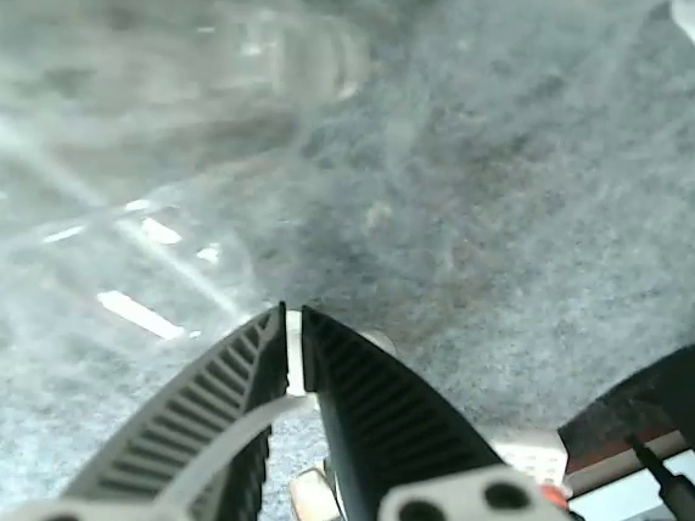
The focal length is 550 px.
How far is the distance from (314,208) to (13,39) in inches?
3.10

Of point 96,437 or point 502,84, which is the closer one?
point 502,84

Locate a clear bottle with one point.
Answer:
(242, 74)

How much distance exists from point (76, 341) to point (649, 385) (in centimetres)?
21.6

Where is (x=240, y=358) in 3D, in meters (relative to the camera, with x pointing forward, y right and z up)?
(0.113, -0.022, -0.020)

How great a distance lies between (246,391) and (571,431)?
186mm

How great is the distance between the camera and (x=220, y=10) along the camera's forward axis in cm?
11.8

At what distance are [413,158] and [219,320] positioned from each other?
83 millimetres

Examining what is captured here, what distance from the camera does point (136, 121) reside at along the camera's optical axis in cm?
13.2

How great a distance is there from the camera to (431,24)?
0.123 metres

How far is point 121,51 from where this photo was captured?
0.398ft

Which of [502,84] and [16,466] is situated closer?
[502,84]

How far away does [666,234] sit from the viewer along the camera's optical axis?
170 mm

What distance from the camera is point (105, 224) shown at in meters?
0.151

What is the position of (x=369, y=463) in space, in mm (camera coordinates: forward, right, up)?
(89, 4, -33)

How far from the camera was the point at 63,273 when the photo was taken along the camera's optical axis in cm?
16.0

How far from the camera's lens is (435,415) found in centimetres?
9.6

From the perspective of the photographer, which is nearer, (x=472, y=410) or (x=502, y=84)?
(x=502, y=84)
